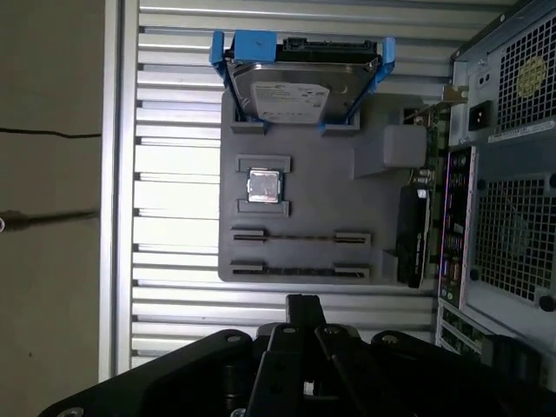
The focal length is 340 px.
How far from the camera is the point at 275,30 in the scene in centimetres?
36.9

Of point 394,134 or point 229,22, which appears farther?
point 229,22

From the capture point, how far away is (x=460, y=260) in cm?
33.0

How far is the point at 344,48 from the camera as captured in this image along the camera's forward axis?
0.217 m

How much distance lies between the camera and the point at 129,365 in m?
0.385

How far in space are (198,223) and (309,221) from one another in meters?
0.122

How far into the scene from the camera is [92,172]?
117.1 centimetres

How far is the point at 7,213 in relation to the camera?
116.3cm

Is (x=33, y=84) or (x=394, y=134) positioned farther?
(x=33, y=84)

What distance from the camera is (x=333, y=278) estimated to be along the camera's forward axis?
0.366 metres

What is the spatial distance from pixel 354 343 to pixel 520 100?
28.6 cm

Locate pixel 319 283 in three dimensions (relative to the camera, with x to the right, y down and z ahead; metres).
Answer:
(0.044, 0.077, 0.374)

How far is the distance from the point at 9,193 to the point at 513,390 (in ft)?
4.839

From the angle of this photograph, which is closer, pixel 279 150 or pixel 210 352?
pixel 210 352

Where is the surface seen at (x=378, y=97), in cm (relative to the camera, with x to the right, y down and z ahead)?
(10.8, -12.4, 37.0)

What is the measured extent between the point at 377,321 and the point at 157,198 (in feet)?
0.918

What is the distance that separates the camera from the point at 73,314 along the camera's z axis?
1197 millimetres

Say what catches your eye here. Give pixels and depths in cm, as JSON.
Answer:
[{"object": "upright card", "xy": [415, 234], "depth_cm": 30.2}, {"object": "grey holder", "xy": [387, 268], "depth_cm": 35.6}, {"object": "ram", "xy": [299, 273], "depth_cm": 36.8}, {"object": "blue bracket", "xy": [255, 45], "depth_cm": 21.4}, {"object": "small square chip", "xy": [263, 187], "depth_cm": 35.7}]
